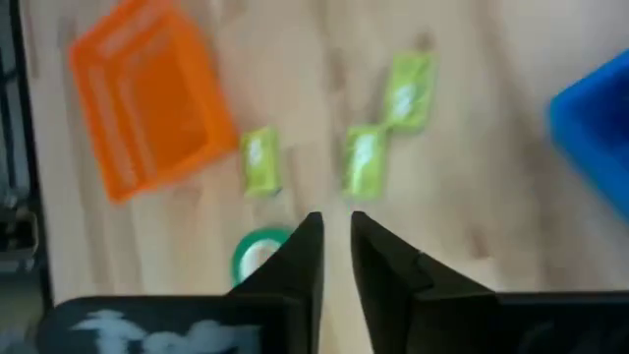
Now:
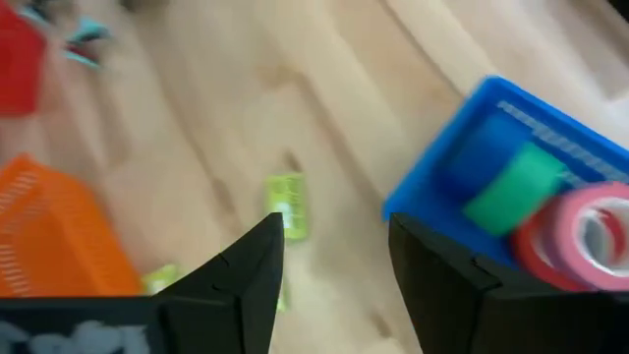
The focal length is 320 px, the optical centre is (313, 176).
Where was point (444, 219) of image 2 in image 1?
[609, 143]
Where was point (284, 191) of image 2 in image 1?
[412, 71]
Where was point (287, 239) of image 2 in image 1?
[399, 128]
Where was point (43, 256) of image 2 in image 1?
[154, 98]
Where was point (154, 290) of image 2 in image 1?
[251, 149]
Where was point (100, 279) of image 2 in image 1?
[209, 119]
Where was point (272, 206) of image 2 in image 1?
[392, 87]
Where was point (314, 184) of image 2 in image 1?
[446, 72]
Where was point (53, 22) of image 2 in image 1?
out of view
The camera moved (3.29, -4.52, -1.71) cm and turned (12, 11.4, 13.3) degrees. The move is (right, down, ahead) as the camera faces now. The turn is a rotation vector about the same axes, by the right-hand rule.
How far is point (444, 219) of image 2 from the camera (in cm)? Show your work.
In image 1: (609, 143)
Lens distortion: small
Corrected for the turn = (609, 143) rotated by (-12, -11.4, -13.3) degrees = (499, 159)
Parallax in y = 159 - 219 = -60 px
Pixels from centre = 159 - 176 = -17 px
Depth = (focal length * move down - pixels from centre * move ahead) / parallax = (320 * (-4.52) - (-17) * (-1.71)) / (-60) = (-1446.4 - 29.07) / (-60) = -1475.47 / (-60) = 24.6 cm
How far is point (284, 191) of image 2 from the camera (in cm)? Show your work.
In image 1: (412, 71)
Lens distortion: small
Corrected for the turn = (412, 71) rotated by (-12, -11.4, -13.3) degrees = (326, 132)
Parallax in y = 132 - 191 = -59 px
Pixels from centre = 132 - 176 = -44 px
Depth = (focal length * move down - pixels from centre * move ahead) / parallax = (320 * (-4.52) - (-44) * (-1.71)) / (-59) = (-1446.4 - 75.24) / (-59) = -1521.64 / (-59) = 25.8 cm
